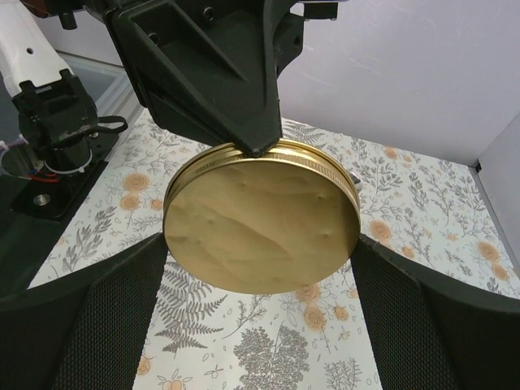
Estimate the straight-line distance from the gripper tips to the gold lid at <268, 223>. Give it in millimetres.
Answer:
24 mm.
